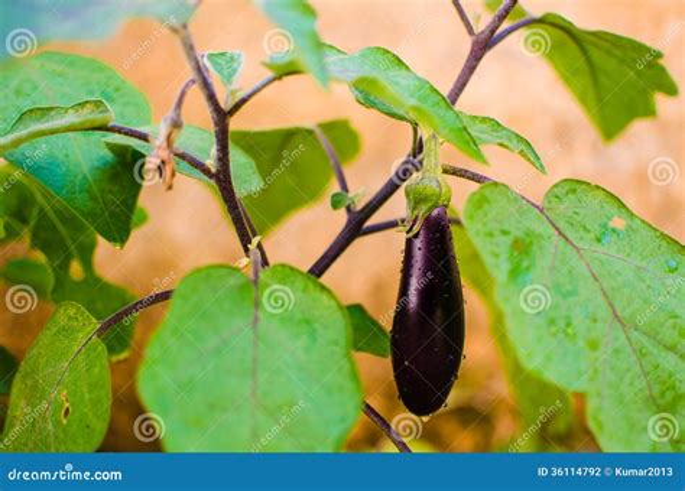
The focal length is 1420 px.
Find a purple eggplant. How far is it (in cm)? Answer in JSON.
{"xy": [428, 318], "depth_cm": 68.5}
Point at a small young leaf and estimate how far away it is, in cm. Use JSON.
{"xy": [253, 366], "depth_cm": 60.4}
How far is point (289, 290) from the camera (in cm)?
63.1
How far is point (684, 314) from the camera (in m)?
0.664
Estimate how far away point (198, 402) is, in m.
0.588
